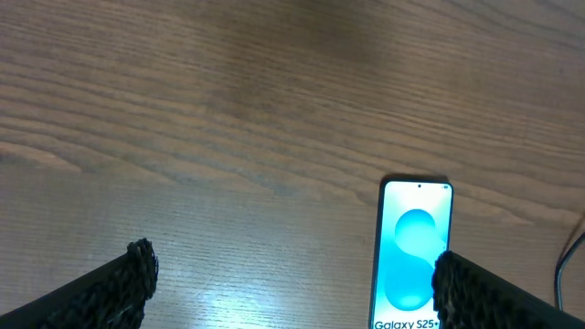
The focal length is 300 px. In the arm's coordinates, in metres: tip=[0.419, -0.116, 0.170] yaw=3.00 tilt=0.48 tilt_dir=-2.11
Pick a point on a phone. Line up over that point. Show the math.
Phone: pixel (415, 204)
Going straight down, the gripper lands at: (255, 198)
Gap right in the picture ≈ 0.155 m
Gap up in the picture ≈ -0.007 m
Picture right, in the arm's axes = (cos(yaw), sin(yaw)) = (cos(3.00), sin(3.00)) = (-0.990, 0.141)
Picture up, in the arm's axes = (-sin(yaw), cos(yaw)) = (-0.141, -0.990)
Move = gap right · picture right + gap up · picture up = 0.155 · (-0.990, 0.141) + (-0.007) · (-0.141, -0.990) = (-0.152, 0.029) m
Target = tip + move = (0.419, -0.116) + (-0.152, 0.029) = (0.267, -0.087) m
Length of the move = √((-0.152)² + 0.029²) = 0.155 m
Lined up to begin with (within 0.02 m)? 0.155 ≥ 0.02, so no
